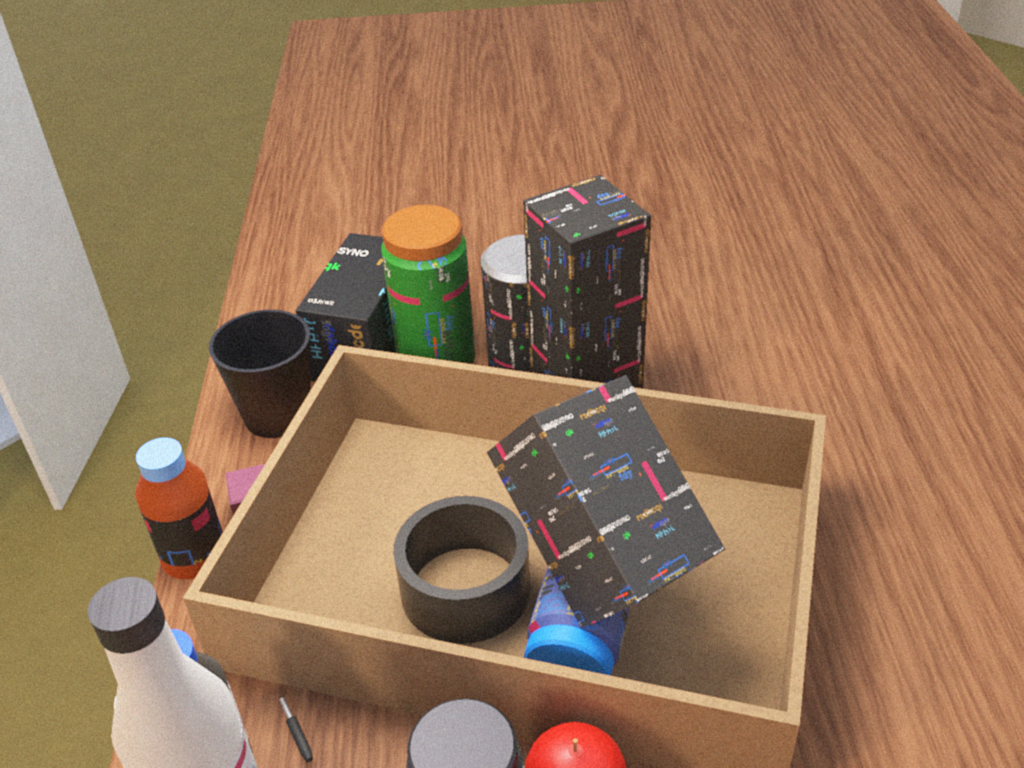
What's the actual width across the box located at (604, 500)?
9.9cm
